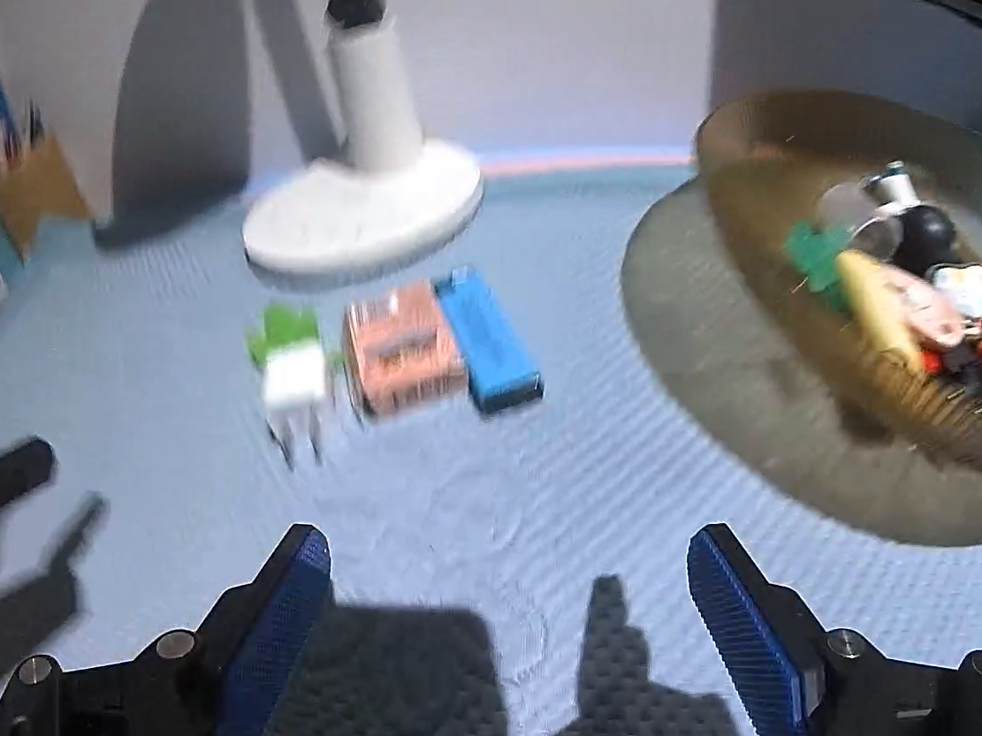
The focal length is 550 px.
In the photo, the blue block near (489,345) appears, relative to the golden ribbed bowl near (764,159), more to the left.
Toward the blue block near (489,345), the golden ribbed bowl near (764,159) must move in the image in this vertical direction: down.
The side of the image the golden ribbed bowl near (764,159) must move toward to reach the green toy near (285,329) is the left.
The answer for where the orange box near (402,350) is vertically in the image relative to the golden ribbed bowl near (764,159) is down.
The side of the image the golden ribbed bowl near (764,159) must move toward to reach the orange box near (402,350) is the left.
